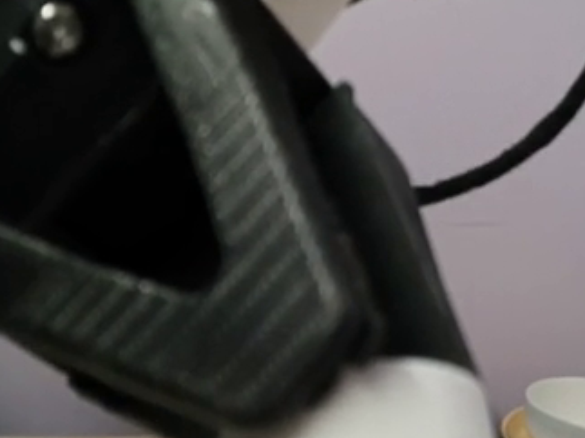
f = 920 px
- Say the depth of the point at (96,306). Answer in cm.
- About 9.2 cm.
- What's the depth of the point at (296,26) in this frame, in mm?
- Approximately 170 mm.
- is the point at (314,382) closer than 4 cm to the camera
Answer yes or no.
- no
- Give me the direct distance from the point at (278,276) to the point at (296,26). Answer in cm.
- My estimate is 9.6 cm.
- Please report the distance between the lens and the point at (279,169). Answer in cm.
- Estimated at 8.9 cm.
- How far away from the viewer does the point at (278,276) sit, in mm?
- Roughly 83 mm.
